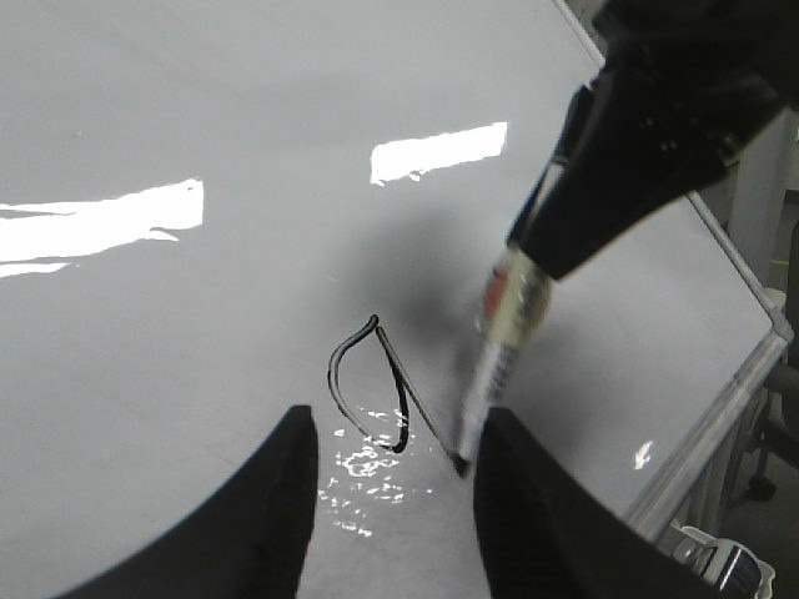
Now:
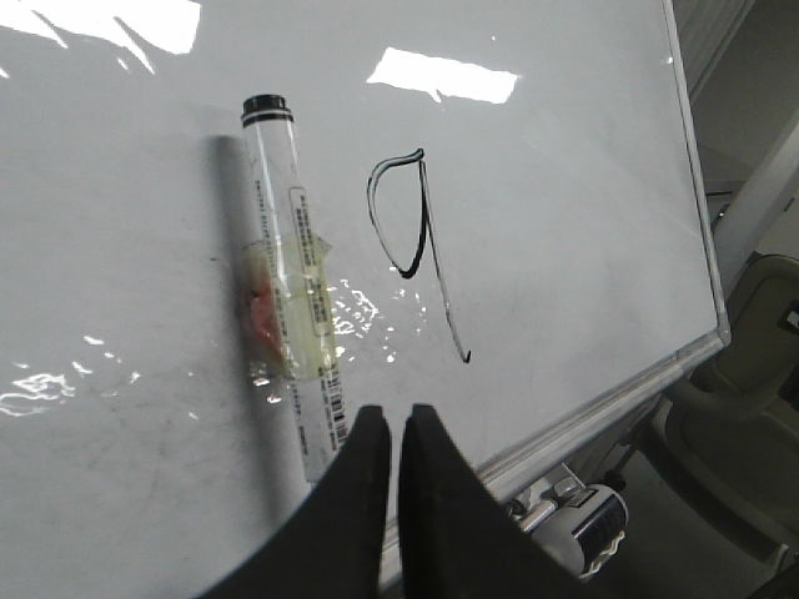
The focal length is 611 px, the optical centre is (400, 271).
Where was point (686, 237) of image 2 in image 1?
[698, 255]
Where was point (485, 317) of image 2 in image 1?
hidden
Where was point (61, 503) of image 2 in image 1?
out of view
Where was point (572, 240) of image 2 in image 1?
[569, 322]
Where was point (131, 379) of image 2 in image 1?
out of view
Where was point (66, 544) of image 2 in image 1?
out of view
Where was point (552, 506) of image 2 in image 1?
hidden
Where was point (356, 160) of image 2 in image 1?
[308, 361]
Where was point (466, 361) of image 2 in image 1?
hidden
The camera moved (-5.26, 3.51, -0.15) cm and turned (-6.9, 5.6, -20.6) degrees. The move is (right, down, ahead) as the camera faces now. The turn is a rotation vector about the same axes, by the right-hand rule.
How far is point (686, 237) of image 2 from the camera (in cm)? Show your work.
In image 1: (698, 255)
Lens distortion: small
Without the rotation = (698, 255) rotated by (6.9, -5.6, 20.6) degrees = (628, 276)
Parallax in x = 628 - 686 = -58 px
Pixels from centre = 628 - 400 = 228 px
Depth = (focal length * move right - pixels from centre * move ahead) / parallax = (611 * (-5.26) - 228 * (-0.15)) / (-58) = (-3213.86 - (-34.2)) / (-58) = -3179.66 / (-58) = 54.8 cm
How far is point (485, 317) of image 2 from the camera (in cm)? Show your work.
In image 1: hidden, so can't triangulate
Estimated depth: about 32.0 cm
